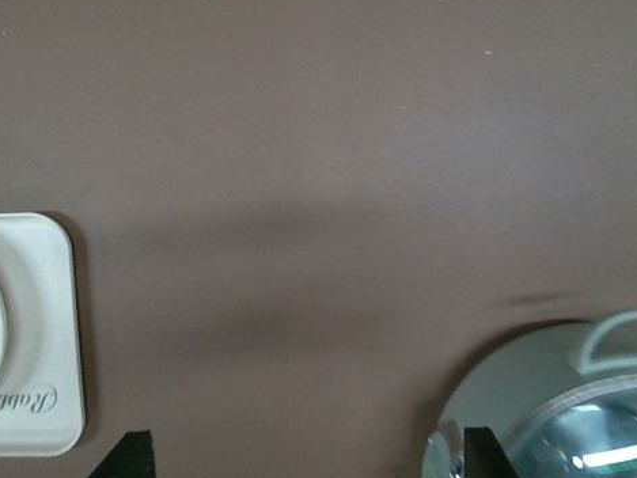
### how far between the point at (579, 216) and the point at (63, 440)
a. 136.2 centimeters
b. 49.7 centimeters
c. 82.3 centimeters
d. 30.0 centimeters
b.

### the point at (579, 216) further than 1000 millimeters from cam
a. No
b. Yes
a.

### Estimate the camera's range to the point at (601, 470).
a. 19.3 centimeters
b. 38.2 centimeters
b.

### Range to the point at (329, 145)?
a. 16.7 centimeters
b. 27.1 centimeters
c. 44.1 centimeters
c.

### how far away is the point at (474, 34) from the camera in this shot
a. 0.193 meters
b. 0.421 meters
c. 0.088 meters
b.

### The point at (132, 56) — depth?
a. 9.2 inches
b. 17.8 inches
b.

